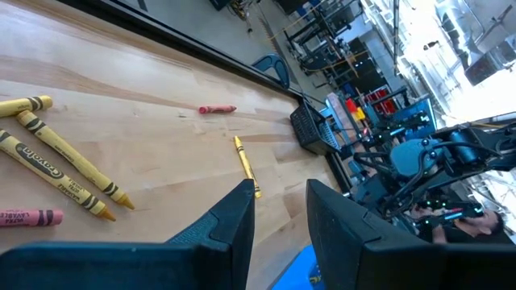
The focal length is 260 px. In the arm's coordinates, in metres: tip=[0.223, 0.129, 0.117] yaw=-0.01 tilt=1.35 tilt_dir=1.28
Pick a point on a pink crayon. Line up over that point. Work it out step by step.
Pink crayon: at (35, 217)
Spot straight below the gripper: (106, 278)
Gap right in the image ≈ -0.055 m
Gap up in the image ≈ 0.012 m
Image right, in the arm's axes = (cos(yaw), sin(yaw)) = (cos(-0.01), sin(-0.01)) = (1.000, -0.010)
Image up, in the arm's axes = (-sin(yaw), cos(yaw)) = (0.010, 1.000)
Move = gap right × image right + gap up × image up = -0.055 × (1.000, -0.010) + 0.012 × (0.010, 1.000) = (-0.055, 0.013) m
Target = tip + move = (0.223, 0.129) + (-0.055, 0.013) = (0.168, 0.142) m
Distance to move = √((-0.055)² + 0.013²) = 0.057 m
Lined up before the move (within 0.02 m)? 0.057 ≥ 0.02, so no
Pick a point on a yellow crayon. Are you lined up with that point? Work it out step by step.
Yellow crayon: at (29, 120)
Spot straight below the gripper: (106, 278)
Gap right in the image ≈ -0.092 m
Gap up in the image ≈ 0.065 m
Image right, in the arm's axes = (cos(yaw), sin(yaw)) = (cos(-0.01), sin(-0.01)) = (1.000, -0.010)
Image up, in the arm's axes = (-sin(yaw), cos(yaw)) = (0.010, 1.000)
Move = gap right × image right + gap up × image up = -0.092 × (1.000, -0.010) + 0.065 × (0.010, 1.000) = (-0.091, 0.066) m
Target = tip + move = (0.223, 0.129) + (-0.091, 0.066) = (0.132, 0.195) m
Distance to move = √((-0.091)² + 0.066²) = 0.112 m
Lined up (within 0.02 m)? 0.112 ≥ 0.02, so no
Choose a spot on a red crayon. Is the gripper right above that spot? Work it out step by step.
Red crayon: at (210, 109)
Spot straight below the gripper: (106, 278)
Gap right in the image ≈ 0.034 m
Gap up in the image ≈ 0.232 m
Image right, in the arm's axes = (cos(yaw), sin(yaw)) = (cos(-0.01), sin(-0.01)) = (1.000, -0.010)
Image up, in the arm's axes = (-sin(yaw), cos(yaw)) = (0.010, 1.000)
Move = gap right × image right + gap up × image up = 0.034 × (1.000, -0.010) + 0.232 × (0.010, 1.000) = (0.036, 0.232) m
Target = tip + move = (0.223, 0.129) + (0.036, 0.232) = (0.259, 0.361) m
Distance to move = √(0.036² + 0.232²) = 0.235 m
Lined up (within 0.02 m)? 0.235 ≥ 0.02, so no
